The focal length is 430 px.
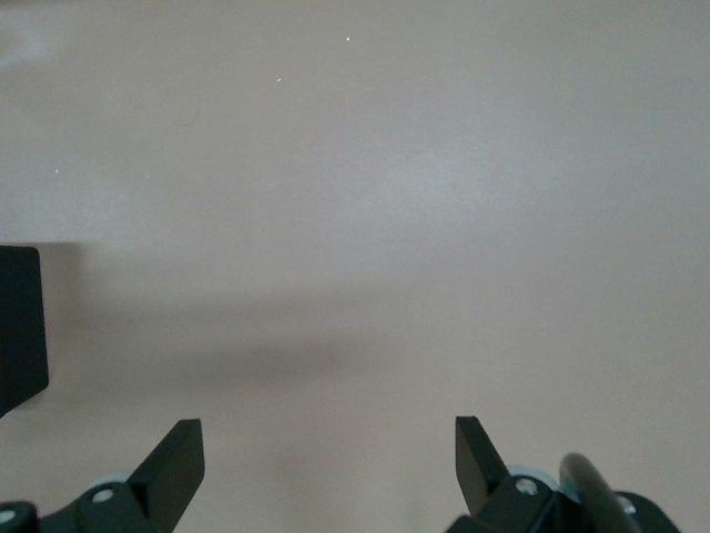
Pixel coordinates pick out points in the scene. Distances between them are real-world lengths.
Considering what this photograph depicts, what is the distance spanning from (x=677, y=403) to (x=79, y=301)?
91.8 cm

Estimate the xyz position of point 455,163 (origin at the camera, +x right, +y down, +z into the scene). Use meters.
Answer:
(0.140, -0.149, 0.614)

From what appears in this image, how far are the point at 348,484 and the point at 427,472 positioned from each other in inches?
4.88

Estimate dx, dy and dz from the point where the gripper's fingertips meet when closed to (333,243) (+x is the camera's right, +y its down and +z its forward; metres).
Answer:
(-0.025, -0.096, 0.468)

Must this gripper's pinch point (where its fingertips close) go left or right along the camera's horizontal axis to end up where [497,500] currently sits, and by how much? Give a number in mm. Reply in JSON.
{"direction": "right", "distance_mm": 43}

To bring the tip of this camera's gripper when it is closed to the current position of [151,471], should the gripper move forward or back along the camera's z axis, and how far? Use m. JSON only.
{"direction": "back", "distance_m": 0.044}

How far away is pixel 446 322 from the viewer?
2.088 ft

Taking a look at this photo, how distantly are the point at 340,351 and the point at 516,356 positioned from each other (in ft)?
0.86

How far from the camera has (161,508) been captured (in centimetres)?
12.2

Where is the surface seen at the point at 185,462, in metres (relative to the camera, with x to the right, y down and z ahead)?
(-0.056, 0.063, 0.138)

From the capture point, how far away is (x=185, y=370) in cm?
65.9

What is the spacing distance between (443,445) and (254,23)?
68.0 centimetres

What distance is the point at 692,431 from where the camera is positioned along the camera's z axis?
25.10 inches

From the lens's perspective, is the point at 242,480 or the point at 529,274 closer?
the point at 529,274

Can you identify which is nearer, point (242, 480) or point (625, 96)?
point (625, 96)

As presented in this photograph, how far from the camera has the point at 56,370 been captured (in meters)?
0.67

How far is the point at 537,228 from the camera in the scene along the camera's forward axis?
2.028ft

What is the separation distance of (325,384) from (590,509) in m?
0.57

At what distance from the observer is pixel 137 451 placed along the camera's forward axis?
0.68m

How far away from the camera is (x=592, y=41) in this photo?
0.59 m

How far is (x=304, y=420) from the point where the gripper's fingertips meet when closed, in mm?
530

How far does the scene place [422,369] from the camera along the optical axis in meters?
0.65

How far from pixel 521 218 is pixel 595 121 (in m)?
0.17

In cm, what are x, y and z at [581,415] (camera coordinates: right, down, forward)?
(33.8, 22.2, 64.2)
